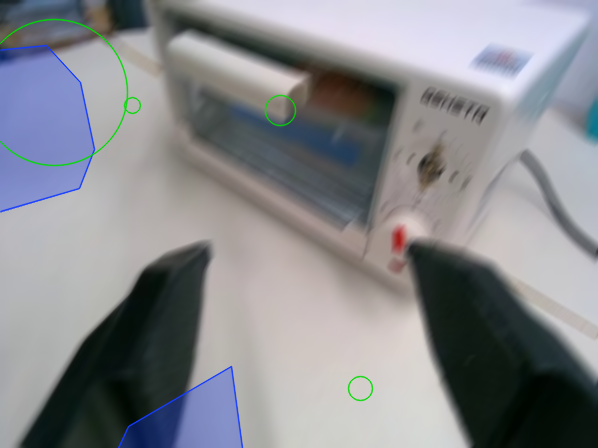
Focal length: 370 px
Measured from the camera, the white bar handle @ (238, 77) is 24.6 cm away.
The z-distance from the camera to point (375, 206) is 27.3 cm.
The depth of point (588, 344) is 27.4 cm.
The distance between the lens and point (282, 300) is 30.9 cm.
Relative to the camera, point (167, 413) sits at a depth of 6.8 cm.
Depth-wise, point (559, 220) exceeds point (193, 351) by 28.5 cm.
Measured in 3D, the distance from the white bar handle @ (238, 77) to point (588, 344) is 32.2 cm.
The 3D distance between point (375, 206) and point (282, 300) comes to 10.9 cm.
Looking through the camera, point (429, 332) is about 8.8 cm away.
